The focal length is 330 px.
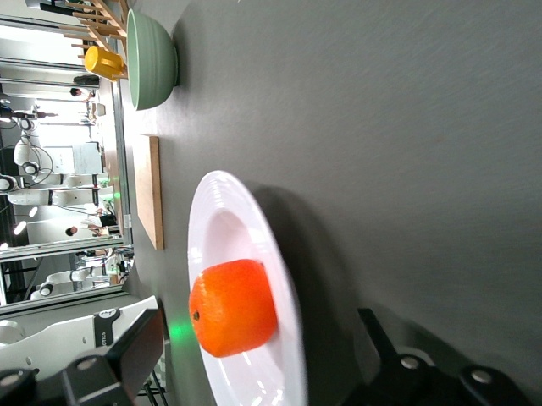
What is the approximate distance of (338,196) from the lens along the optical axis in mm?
182

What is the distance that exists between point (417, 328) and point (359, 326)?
2.8cm

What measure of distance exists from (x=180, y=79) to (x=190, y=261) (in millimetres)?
266

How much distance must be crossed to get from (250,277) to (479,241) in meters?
0.14

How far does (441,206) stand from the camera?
0.13 m

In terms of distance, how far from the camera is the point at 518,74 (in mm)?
101

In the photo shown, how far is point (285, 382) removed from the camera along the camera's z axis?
17.2cm

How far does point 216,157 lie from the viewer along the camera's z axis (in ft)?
1.16

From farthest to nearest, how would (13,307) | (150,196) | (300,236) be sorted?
(13,307) > (150,196) > (300,236)

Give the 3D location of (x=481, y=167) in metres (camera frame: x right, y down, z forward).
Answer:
(0.073, -0.013, 0.114)

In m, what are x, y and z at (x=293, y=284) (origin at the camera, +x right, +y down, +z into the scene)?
(0.013, 0.053, 0.215)

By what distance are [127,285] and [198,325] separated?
4.437ft

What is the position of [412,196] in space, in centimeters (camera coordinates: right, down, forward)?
(5.9, -0.3, 14.0)

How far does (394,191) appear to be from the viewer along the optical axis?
148mm

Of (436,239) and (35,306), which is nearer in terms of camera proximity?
(436,239)

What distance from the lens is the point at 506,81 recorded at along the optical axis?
0.343ft

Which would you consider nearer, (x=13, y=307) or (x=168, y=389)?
(x=168, y=389)

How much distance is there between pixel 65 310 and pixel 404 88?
1.44 meters

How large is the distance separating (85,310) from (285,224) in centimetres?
128.0

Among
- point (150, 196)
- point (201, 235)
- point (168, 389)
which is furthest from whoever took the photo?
point (168, 389)

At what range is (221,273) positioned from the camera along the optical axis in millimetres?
223

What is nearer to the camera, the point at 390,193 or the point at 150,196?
the point at 390,193

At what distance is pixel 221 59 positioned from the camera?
0.32m
